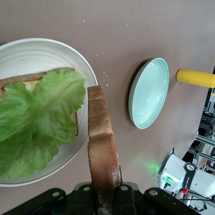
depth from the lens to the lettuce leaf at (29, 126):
21 centimeters
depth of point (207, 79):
59 centimeters
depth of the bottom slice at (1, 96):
20 centimeters
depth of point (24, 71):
23 centimeters
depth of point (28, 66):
23 centimeters
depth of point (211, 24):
86 centimeters
